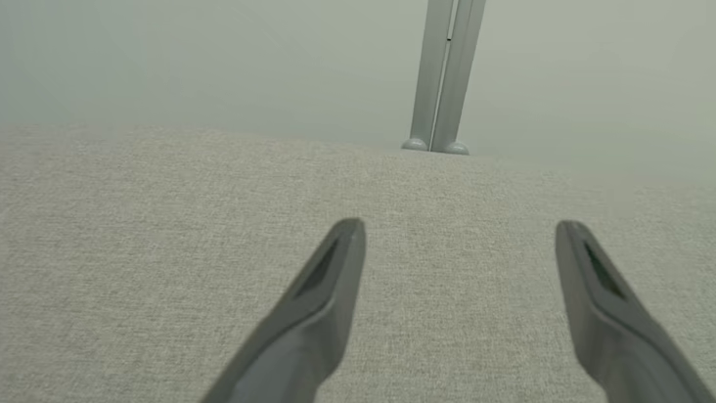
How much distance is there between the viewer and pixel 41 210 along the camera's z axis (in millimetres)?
305

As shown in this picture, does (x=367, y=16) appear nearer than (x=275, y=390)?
No

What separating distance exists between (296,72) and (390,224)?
1.471 ft

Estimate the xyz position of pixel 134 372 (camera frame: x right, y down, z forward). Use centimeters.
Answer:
(-9.0, 7.0, 21.2)

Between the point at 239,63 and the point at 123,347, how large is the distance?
54.1 centimetres

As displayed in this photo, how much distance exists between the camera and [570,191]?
1.209 ft

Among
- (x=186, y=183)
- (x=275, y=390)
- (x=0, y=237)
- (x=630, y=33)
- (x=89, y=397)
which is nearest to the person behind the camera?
(x=275, y=390)

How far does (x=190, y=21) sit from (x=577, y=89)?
21.54 inches

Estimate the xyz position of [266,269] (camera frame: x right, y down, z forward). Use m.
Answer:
(-0.046, 0.036, 0.265)

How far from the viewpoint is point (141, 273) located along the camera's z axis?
26.1 cm

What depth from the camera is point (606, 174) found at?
0.407m

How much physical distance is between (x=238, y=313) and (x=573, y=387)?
161mm

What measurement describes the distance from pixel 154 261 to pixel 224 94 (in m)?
0.496

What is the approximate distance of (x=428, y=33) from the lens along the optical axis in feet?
2.143

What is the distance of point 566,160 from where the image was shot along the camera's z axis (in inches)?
28.93

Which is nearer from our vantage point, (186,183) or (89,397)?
(89,397)

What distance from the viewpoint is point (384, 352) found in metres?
0.220

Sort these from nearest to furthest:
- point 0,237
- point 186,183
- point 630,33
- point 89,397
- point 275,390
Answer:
point 275,390 → point 89,397 → point 0,237 → point 186,183 → point 630,33

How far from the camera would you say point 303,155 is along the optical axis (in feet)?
1.298

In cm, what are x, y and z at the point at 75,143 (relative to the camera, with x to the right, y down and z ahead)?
(-20.1, -4.2, 38.6)

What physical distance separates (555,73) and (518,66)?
0.057m

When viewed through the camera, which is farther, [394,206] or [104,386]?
[394,206]

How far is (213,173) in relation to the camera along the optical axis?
353mm
